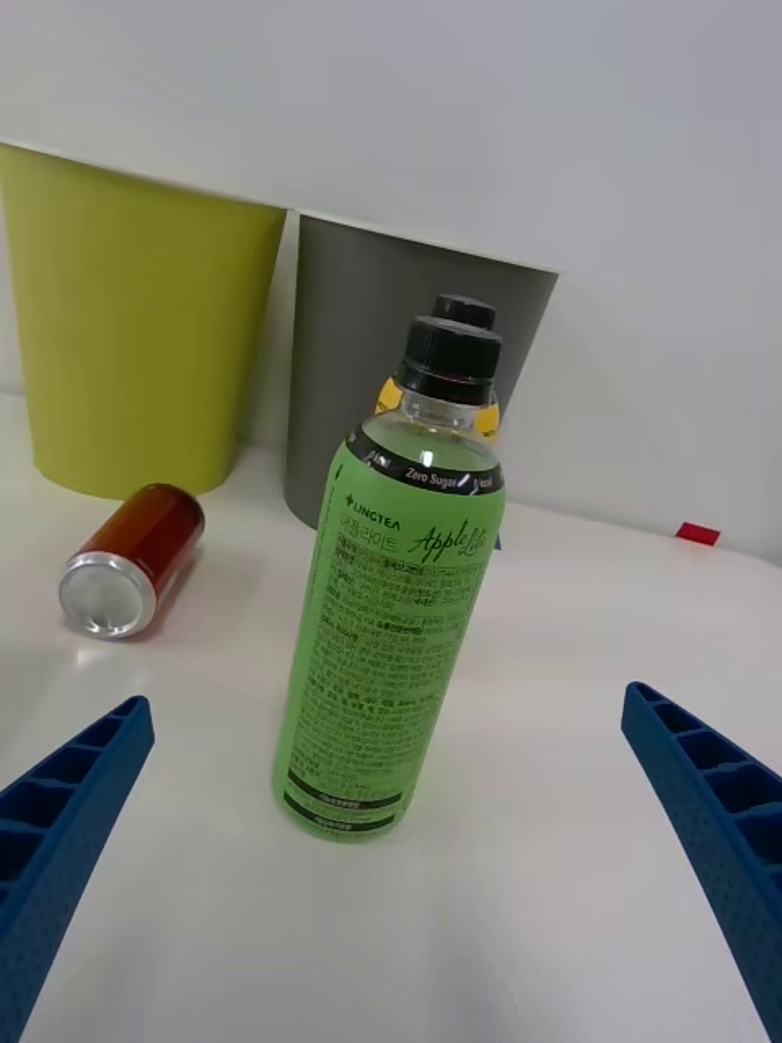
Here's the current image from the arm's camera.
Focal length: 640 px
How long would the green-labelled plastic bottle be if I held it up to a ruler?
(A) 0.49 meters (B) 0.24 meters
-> B
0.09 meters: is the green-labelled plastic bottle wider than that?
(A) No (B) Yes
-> A
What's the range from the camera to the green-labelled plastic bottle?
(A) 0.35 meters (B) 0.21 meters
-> B
